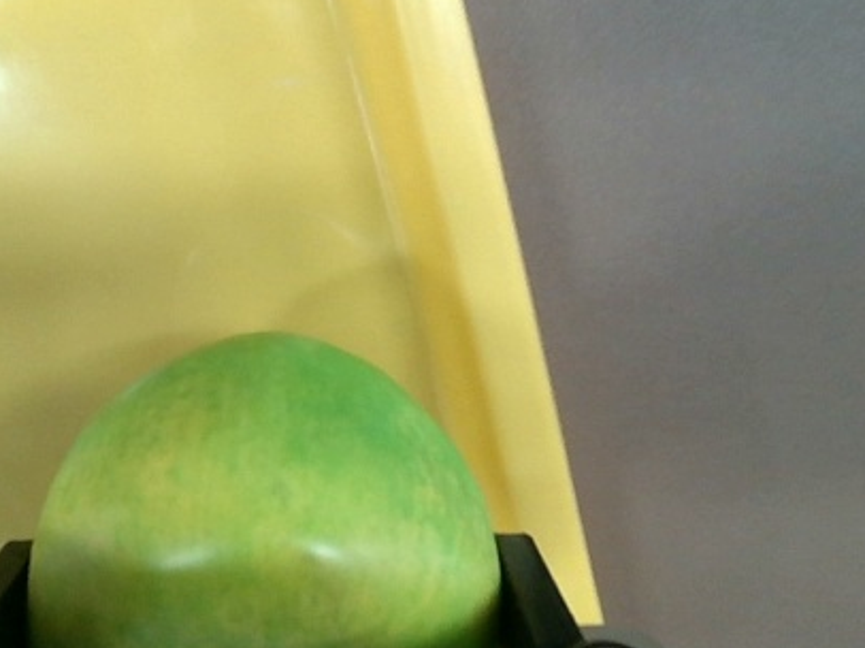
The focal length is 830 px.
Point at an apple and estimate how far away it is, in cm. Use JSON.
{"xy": [263, 557], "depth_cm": 11.4}
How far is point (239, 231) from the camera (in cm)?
19.7
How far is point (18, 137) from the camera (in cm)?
19.2
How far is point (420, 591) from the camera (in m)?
0.12
